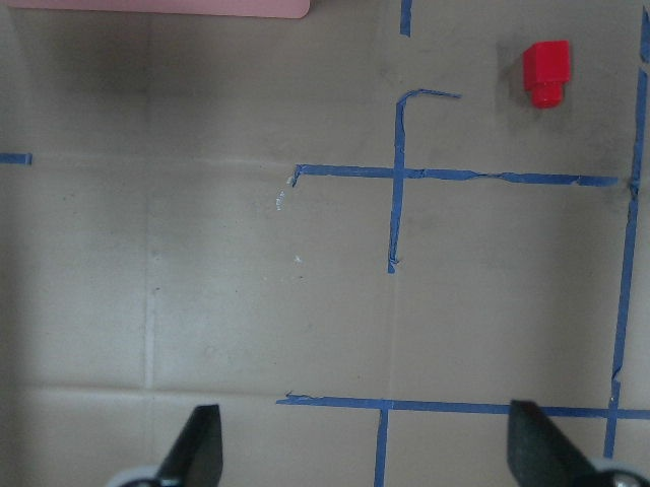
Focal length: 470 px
How far into the scene is the surface at (x=544, y=390), counting from the camera in cm?
Answer: 49.3cm
What's the depth to the surface at (x=496, y=239) in cm?
Answer: 48.0cm
What distance separates the surface at (x=372, y=194) from the camera in cm?
Answer: 47.8cm
Need depth of the surface at (x=519, y=293) from the camera. (Unit: cm)
Answer: 48.5cm
How far off is the surface at (x=114, y=125) from whoever took this picture in cm?
Answer: 47.4cm
